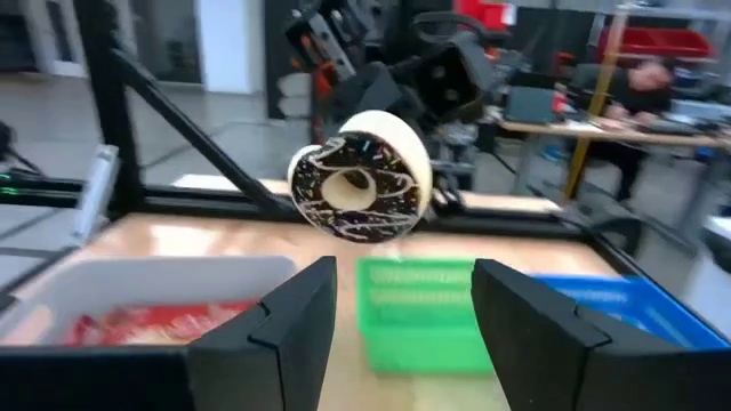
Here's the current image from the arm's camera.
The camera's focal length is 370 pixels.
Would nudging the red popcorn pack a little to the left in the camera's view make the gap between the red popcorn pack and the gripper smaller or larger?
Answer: larger
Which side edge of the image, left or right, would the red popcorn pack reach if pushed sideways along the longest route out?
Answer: right
